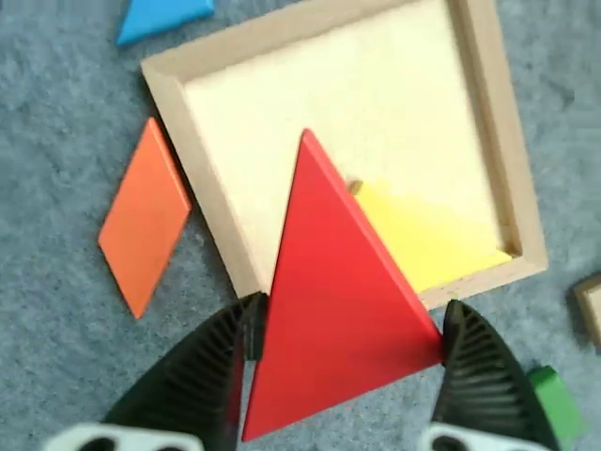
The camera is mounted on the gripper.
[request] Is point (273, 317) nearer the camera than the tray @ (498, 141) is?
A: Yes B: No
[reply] A: Yes
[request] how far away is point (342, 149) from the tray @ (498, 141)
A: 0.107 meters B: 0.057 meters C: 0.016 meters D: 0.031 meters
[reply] B: 0.057 meters
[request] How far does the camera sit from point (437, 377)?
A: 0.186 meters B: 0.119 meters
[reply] A: 0.186 meters
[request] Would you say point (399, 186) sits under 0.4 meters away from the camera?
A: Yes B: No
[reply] A: Yes
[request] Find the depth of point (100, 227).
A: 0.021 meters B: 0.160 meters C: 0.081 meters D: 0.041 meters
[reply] B: 0.160 meters
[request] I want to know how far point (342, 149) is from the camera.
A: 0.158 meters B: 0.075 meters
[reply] A: 0.158 meters
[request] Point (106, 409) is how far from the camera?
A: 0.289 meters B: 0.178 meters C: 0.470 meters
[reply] B: 0.178 meters
